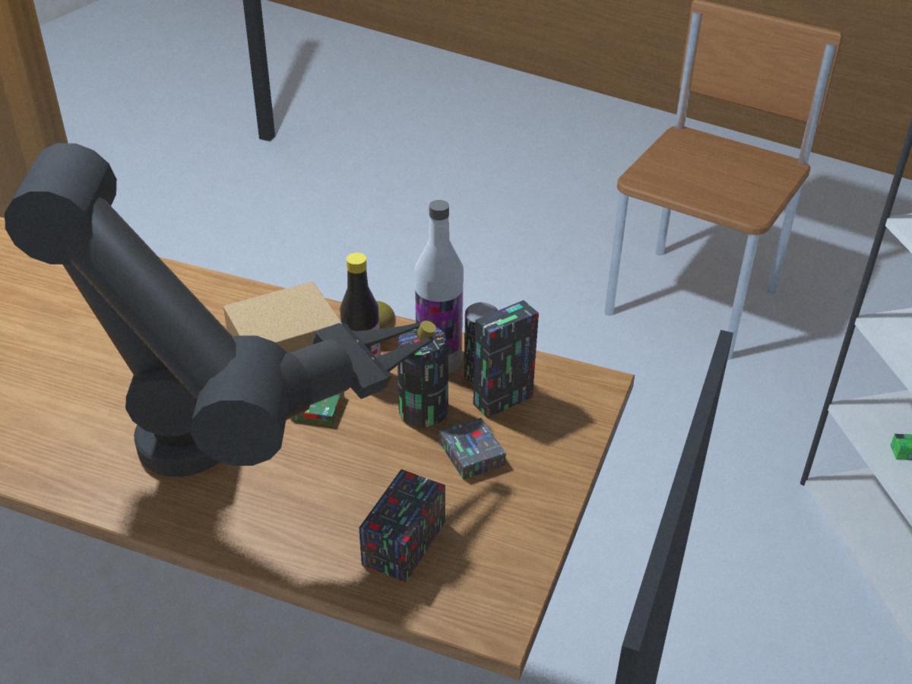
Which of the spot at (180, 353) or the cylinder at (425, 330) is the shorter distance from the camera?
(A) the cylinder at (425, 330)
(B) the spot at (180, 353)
(B)
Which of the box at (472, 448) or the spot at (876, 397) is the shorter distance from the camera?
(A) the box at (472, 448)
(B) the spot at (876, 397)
(A)
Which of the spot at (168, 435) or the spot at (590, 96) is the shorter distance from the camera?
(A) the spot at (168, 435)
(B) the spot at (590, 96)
(A)
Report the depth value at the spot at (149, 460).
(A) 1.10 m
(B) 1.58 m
(B)
